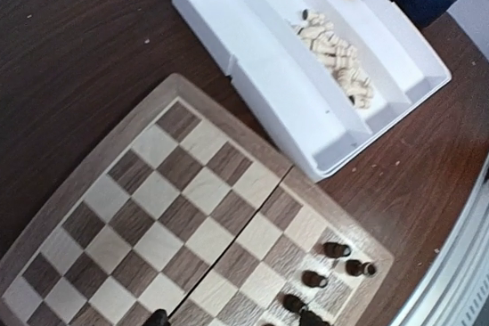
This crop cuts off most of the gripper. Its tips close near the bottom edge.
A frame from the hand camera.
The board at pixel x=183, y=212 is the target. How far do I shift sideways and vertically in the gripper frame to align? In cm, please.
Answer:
left 4.3 centimeters and down 4.5 centimeters
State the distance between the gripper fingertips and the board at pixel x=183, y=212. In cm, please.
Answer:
15.6 centimeters
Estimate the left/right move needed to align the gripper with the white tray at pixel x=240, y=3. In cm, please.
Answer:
right 0.6 centimeters
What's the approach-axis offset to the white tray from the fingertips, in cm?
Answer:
32.6 centimeters
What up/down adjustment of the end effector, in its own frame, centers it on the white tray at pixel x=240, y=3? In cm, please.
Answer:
up 13.8 centimeters
